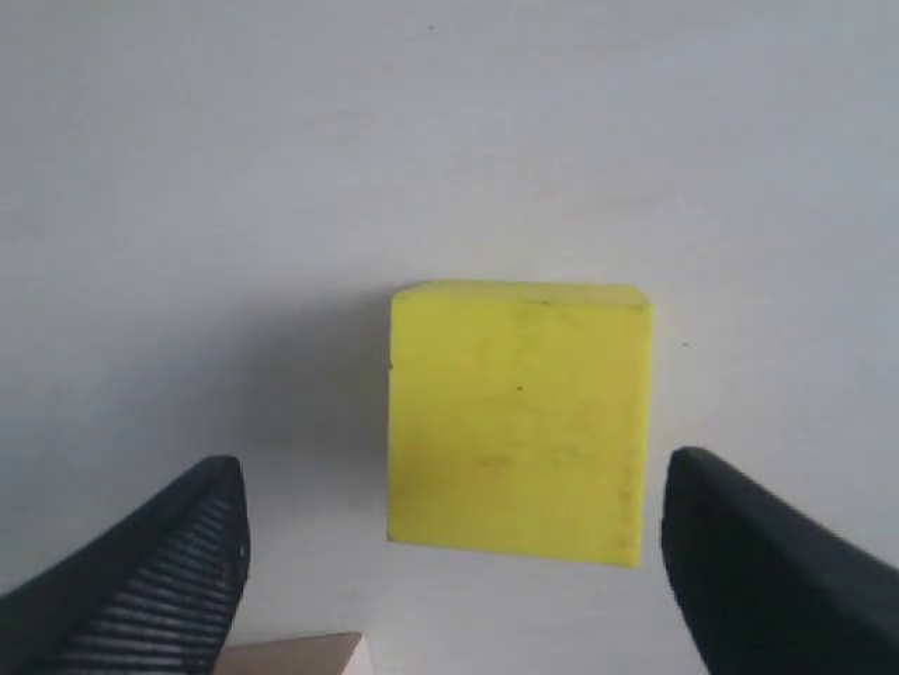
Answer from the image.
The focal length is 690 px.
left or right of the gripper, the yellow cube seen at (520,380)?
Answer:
right
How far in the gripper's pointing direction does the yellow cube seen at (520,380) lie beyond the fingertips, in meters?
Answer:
0.042
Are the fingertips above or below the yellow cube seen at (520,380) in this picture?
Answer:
below
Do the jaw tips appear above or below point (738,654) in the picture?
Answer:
above
